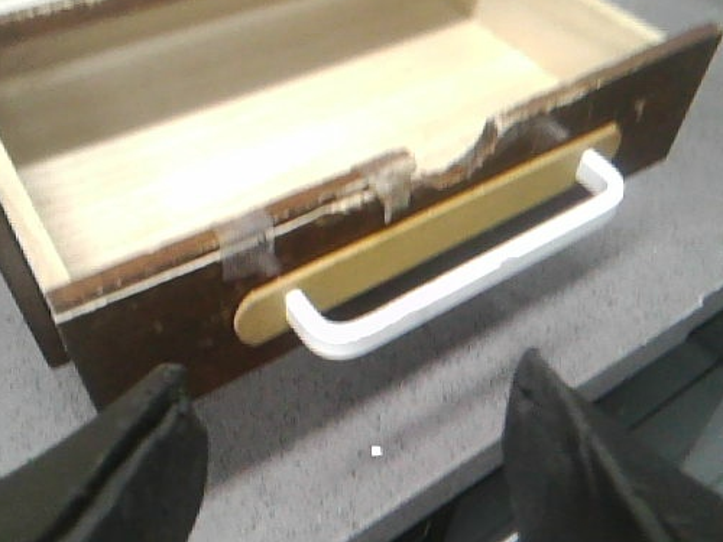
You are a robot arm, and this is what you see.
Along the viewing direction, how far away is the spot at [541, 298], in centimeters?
45.9 centimeters
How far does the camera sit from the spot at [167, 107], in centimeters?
40.0 centimeters
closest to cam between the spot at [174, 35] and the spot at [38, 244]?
the spot at [38, 244]
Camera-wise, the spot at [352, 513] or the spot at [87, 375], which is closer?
the spot at [87, 375]
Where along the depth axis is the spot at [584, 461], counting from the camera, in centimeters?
9.0 centimeters
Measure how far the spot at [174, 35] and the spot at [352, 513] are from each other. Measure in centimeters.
29.7 centimeters
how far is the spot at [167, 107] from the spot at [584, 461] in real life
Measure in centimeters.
35.9 centimeters
